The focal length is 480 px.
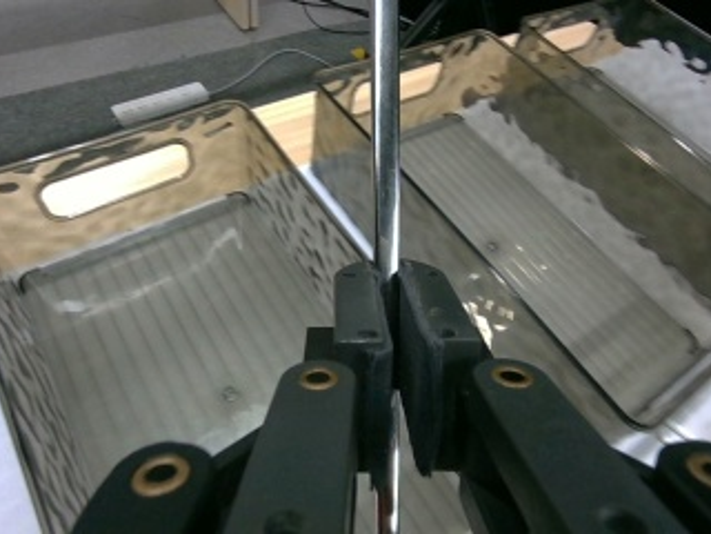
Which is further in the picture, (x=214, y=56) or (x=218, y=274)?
(x=214, y=56)

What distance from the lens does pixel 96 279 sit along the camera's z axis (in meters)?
0.281

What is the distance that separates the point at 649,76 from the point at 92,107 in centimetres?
135.7

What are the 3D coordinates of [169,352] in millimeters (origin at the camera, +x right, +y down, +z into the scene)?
(-102, 47, 262)

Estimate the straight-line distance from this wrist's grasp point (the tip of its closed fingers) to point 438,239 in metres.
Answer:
0.151

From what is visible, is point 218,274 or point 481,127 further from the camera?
point 481,127

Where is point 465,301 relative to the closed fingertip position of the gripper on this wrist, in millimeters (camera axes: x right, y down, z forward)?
(51, 11, 145)

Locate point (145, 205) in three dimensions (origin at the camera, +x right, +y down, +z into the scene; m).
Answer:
(-0.131, -0.038, 0.298)

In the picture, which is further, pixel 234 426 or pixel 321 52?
pixel 321 52

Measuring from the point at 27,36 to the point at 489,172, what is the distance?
5.512 ft

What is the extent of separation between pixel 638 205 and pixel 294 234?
8.81 inches

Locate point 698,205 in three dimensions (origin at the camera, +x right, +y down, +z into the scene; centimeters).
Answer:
(20.1, -3.6, 28.5)

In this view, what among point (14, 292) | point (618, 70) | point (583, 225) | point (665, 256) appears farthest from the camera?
point (618, 70)

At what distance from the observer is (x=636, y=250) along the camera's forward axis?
1.082ft

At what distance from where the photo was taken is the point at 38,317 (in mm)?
263

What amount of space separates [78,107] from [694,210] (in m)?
1.469

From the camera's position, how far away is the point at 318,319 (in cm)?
28.6

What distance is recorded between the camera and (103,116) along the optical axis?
130.6 centimetres

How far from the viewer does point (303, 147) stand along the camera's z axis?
36.8 cm

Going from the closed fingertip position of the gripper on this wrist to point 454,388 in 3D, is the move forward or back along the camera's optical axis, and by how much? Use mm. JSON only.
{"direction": "back", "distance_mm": 39}

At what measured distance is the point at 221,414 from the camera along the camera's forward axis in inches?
9.72

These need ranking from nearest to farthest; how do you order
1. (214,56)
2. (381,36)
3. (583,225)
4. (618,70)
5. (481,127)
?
1. (381,36)
2. (583,225)
3. (481,127)
4. (618,70)
5. (214,56)

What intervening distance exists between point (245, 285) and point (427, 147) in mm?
191

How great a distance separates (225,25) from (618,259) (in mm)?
1670

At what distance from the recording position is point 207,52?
1543mm

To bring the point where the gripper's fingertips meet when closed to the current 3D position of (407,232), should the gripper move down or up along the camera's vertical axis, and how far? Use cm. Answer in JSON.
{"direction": "up", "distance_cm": 2.7}

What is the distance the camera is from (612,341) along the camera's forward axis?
0.309 m
